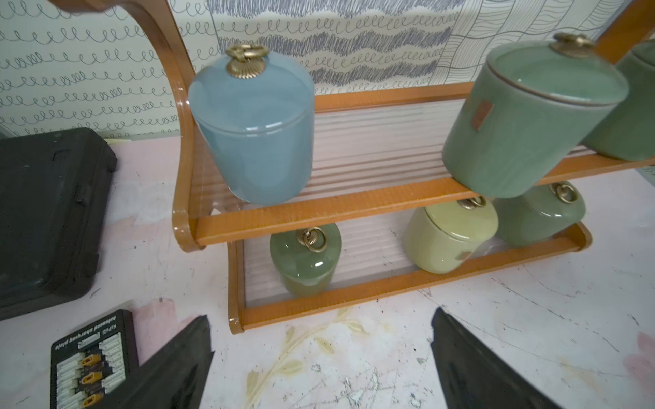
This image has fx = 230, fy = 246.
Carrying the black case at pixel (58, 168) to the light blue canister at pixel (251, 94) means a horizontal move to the right in the frame.
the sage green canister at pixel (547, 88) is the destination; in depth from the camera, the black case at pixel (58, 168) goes closer
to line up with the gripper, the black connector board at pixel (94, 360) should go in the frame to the right.
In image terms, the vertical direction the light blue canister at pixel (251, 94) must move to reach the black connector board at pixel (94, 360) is down.
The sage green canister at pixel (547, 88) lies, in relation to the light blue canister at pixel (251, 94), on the right side of it in the image.
